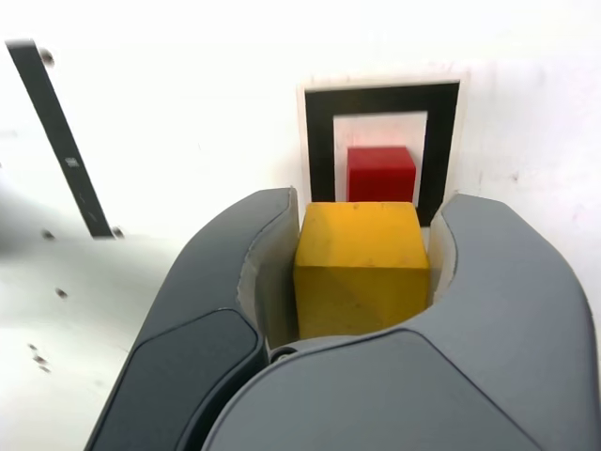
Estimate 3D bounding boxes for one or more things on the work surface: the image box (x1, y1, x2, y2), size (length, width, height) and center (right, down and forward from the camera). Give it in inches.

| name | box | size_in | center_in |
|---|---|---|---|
| red cube | [347, 147, 416, 202] | [1.5, 0.9, 1.6] | [2.0, -1.4, 9.5] |

